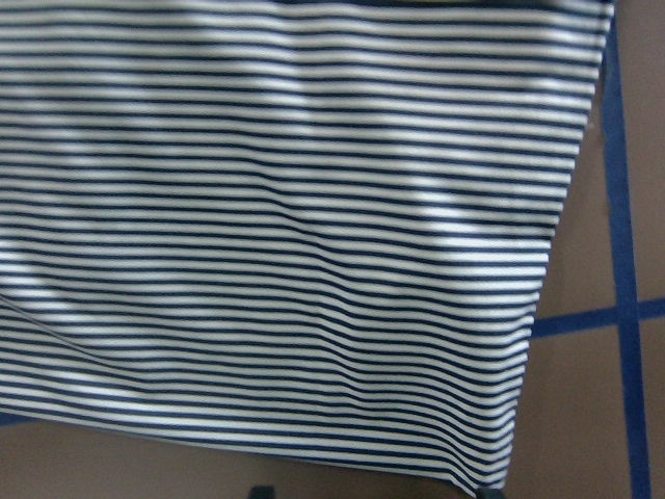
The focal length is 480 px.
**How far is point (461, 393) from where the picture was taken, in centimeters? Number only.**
24.0

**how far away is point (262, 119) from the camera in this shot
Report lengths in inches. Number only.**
8.8

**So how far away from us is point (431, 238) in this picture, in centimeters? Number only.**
22.4

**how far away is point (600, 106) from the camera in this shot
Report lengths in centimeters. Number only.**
22.5

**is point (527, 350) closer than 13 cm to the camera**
No.

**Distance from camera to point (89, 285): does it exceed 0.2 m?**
Yes.

